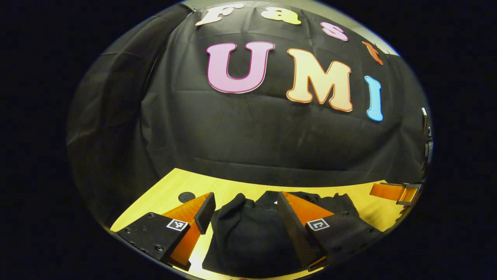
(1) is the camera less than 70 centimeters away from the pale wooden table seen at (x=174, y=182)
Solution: Yes
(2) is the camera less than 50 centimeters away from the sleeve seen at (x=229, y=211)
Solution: Yes
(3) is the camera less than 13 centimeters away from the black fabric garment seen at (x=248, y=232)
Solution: No
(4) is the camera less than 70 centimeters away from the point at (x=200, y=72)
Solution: Yes
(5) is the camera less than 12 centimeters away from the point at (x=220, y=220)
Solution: No
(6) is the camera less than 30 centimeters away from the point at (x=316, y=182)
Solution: No
